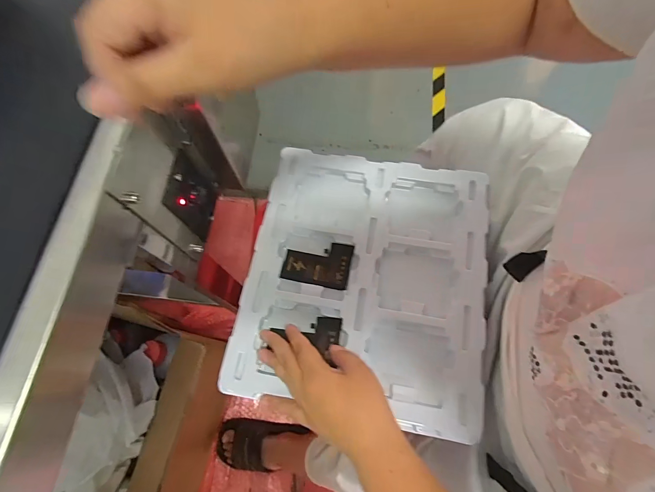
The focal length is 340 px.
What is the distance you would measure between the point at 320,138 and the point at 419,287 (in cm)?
85.0

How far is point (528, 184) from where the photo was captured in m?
0.43

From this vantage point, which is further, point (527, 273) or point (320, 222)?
point (320, 222)

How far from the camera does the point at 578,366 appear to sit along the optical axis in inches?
8.30

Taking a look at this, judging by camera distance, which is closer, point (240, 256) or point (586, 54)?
point (586, 54)

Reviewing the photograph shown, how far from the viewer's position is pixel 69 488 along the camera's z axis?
1.729 ft

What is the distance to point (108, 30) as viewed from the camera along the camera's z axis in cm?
16.6

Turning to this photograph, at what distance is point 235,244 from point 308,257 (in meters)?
0.66

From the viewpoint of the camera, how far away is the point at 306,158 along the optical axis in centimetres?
46.3

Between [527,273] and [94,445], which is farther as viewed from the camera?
[94,445]

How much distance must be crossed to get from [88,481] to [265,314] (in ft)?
1.42

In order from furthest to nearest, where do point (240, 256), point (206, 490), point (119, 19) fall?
point (240, 256)
point (206, 490)
point (119, 19)

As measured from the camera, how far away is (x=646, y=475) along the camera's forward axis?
15.7cm

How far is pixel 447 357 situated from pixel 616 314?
21.3 centimetres

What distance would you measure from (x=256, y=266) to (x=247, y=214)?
69.4cm

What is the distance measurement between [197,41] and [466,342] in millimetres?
366

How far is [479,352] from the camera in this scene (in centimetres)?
37.3

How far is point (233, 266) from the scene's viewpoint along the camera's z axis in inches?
39.42

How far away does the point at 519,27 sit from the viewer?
0.776 ft

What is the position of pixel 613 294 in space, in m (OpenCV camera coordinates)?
(0.171, 0.029, 0.204)

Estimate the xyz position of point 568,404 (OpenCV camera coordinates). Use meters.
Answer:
(0.145, 0.095, 0.206)

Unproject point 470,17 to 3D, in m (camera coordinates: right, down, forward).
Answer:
(0.093, -0.148, 0.221)

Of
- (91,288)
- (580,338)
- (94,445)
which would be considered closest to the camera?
(580,338)
